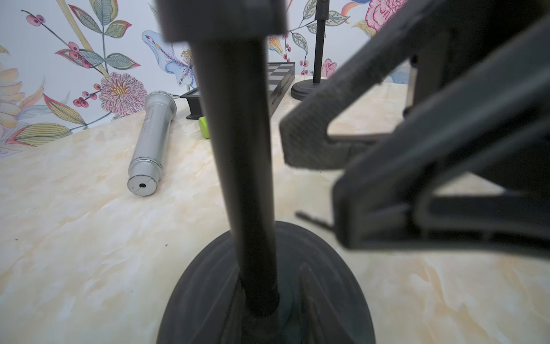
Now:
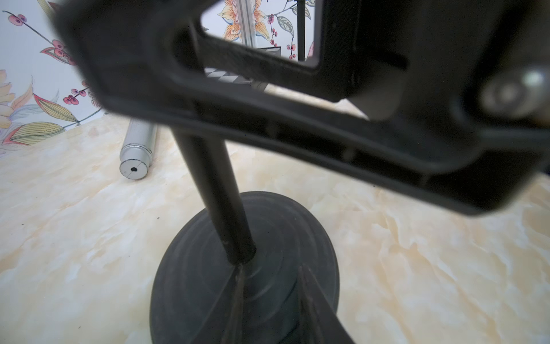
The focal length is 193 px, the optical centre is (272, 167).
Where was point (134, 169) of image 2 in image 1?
[142, 186]
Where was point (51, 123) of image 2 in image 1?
[58, 124]
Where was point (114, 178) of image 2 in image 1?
[120, 192]
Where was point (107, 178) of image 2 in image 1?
[112, 191]
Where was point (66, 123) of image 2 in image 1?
[73, 125]
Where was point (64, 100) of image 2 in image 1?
[74, 102]
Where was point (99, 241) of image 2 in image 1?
[99, 268]
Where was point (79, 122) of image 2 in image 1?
[87, 125]
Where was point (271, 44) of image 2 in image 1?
[284, 59]
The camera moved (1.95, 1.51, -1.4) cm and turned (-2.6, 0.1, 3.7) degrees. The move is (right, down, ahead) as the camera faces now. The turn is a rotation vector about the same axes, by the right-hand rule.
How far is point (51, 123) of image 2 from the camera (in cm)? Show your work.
In image 1: (58, 124)
Lens distortion: small
Without the rotation = (58, 124) rotated by (2.6, -0.1, -3.7) degrees = (53, 129)
Disparity in y = 129 - 123 = 6 px, too small to triangulate
Depth ≈ 35.3 cm
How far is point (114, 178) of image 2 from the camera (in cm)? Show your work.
In image 1: (120, 192)
Lens distortion: small
Without the rotation = (120, 192) rotated by (2.6, -0.1, -3.7) degrees = (122, 193)
Disparity in y = 193 - 178 = 15 px
Pixels from centre = 193 - 167 = 26 px
Depth = (focal length * move down - pixels from centre * move ahead) / disparity = (193 * 1.51 - 26 * (-1.4)) / 15 = (291.43 - (-36.4)) / 15 = 327.83 / 15 = 21.9 cm
